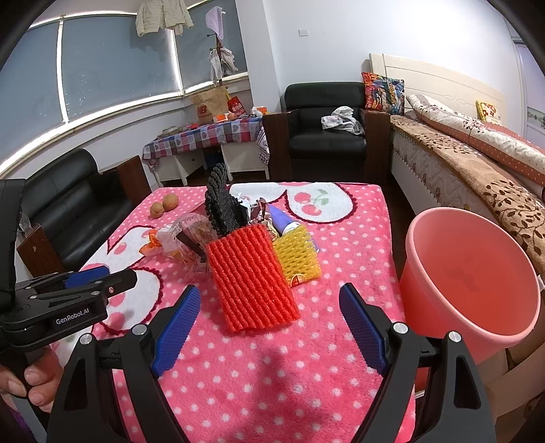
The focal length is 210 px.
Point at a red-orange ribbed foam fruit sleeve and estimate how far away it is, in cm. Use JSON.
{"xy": [254, 291], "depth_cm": 17.2}
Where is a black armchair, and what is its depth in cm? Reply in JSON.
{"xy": [103, 199], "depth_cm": 102.6}
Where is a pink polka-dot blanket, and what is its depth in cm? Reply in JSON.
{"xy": [299, 382], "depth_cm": 13.0}
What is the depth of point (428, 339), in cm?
6.3
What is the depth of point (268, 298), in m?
0.170
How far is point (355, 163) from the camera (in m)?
1.330
